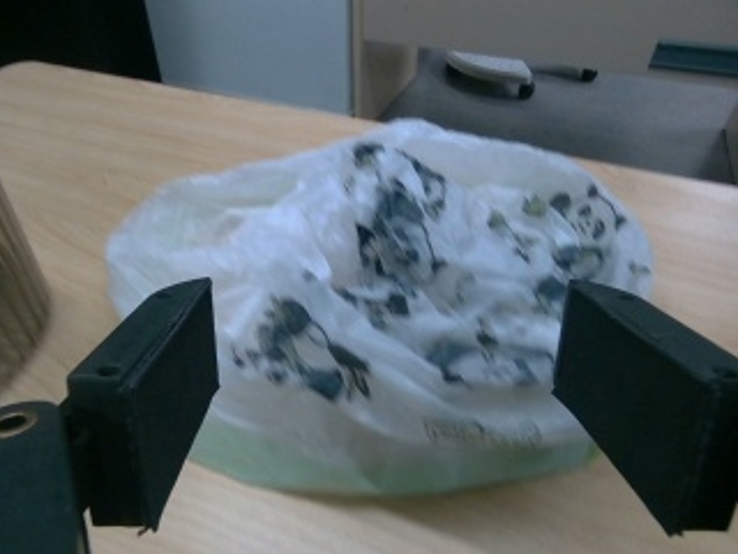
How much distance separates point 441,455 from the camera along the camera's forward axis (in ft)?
0.656

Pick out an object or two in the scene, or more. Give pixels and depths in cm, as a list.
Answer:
- bag (397,278): 23.1 cm

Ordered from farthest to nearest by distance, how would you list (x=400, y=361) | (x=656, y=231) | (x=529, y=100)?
(x=529, y=100) > (x=656, y=231) > (x=400, y=361)

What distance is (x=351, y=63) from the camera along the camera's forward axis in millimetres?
1518

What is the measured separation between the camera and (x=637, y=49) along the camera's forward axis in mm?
1235

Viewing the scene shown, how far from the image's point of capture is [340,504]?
0.711 ft

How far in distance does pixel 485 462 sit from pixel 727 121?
1961 mm

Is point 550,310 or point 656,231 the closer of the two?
point 550,310

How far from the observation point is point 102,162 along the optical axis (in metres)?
0.420

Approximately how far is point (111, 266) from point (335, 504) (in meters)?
0.166

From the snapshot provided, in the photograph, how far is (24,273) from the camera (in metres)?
0.255

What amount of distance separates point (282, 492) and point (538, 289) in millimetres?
144

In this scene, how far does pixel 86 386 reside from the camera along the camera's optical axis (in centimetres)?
6.3

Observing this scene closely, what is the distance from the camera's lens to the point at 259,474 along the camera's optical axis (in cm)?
21.9

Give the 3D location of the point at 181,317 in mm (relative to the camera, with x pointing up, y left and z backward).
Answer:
(-7, 31, -82)

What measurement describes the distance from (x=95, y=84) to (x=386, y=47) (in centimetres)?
131.3

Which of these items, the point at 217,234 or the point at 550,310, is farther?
the point at 217,234

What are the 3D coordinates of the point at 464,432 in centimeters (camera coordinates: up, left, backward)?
(-5.9, -3.6, -19.3)
